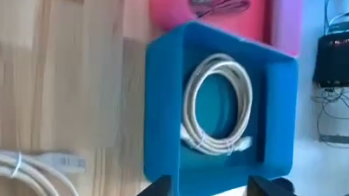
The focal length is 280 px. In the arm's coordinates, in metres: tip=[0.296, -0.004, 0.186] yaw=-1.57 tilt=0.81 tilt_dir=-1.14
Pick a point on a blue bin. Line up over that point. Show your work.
Blue bin: at (164, 111)
Where the gripper would land: (47, 147)
Offset right in the image ~ 0.106 m
Offset up in the image ~ 0.035 m
Image right, in the arm's axes = (cos(yaw), sin(yaw)) = (cos(-1.57), sin(-1.57)) = (0.001, -1.000)
Image up, in the arm's axes = (-sin(yaw), cos(yaw)) = (1.000, 0.001)
Move = offset right * image right + offset up * image up = 0.106 * (0.001, -1.000) + 0.035 * (1.000, 0.001) = (0.035, -0.106) m
Target = tip + move = (0.296, -0.004) + (0.035, -0.106) = (0.331, -0.110) m
Distance to move = sqrt(0.035**2 + (-0.106)**2) = 0.112 m
Lined up before moving (within 0.02 m)? 0.112 >= 0.02, so no
